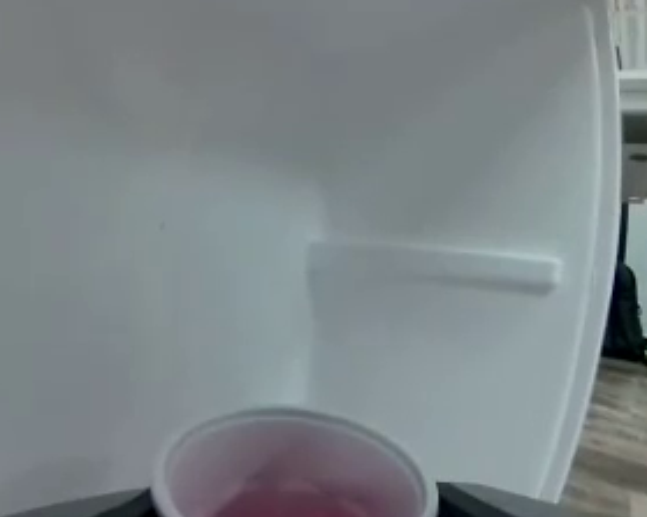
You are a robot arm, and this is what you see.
Q: Find the distance between pixel (x=133, y=191) and the camera. (in millimetres) Digits only.
A: 145
Q: checking depth order, pixel (x=293, y=253) or pixel (x=437, y=402) nearer the camera?
A: pixel (x=437, y=402)
Q: camera distance: pixel (x=358, y=460) less than pixel (x=534, y=404)? Write 1 for yes and 0 for no.
A: 1
Q: How much distance lies between pixel (x=19, y=457) and pixel (x=133, y=191), point to point? (in millimetres) Digits only.
A: 130
Q: distance from camera to pixel (x=506, y=469)? (in millimetres) Digits only.
A: 140
Q: Looking at this photo, what's the depth of pixel (x=19, y=457)? (in millimetres) Digits only.
A: 106
